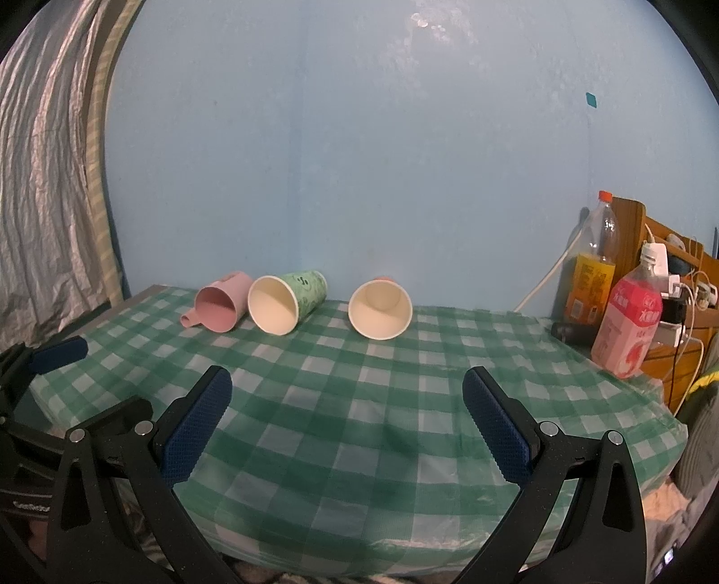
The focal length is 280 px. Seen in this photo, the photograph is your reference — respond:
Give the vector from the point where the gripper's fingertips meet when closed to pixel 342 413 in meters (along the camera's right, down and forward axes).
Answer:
(-0.008, 0.082, 0.125)

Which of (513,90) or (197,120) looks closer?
(513,90)

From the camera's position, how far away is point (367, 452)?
0.688ft

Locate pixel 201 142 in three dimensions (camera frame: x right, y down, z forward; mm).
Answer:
(-287, -292, 428)

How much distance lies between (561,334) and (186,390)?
54.6 centimetres

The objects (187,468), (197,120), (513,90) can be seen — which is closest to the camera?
(187,468)

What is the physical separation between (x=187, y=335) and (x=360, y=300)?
0.27 metres

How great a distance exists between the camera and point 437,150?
1.282ft

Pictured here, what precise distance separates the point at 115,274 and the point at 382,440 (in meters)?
0.69

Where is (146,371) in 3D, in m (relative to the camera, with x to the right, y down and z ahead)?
(-0.256, 0.100, 0.271)

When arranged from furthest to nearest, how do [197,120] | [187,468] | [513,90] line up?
[197,120] > [513,90] > [187,468]

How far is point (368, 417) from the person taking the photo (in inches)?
9.87

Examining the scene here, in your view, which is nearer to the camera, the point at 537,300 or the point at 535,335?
the point at 535,335

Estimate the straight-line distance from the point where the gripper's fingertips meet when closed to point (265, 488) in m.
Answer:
0.14

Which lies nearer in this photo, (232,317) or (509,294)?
(232,317)

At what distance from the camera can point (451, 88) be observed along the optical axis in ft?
1.13

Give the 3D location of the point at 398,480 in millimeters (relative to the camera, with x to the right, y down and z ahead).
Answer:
(39, 149, 181)

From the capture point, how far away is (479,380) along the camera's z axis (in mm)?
93

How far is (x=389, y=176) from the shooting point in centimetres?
41.8

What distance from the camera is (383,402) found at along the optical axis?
0.890 ft

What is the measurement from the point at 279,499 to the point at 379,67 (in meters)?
0.57

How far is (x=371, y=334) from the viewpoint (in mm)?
395

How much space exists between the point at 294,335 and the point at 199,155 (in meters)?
0.40

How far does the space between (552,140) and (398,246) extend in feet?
1.19

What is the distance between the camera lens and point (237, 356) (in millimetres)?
330

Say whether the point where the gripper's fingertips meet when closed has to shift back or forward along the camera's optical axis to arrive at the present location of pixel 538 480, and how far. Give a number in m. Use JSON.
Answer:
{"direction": "back", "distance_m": 0.086}

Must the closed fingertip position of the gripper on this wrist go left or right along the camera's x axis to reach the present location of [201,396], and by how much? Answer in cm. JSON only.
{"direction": "left", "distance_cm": 5.1}
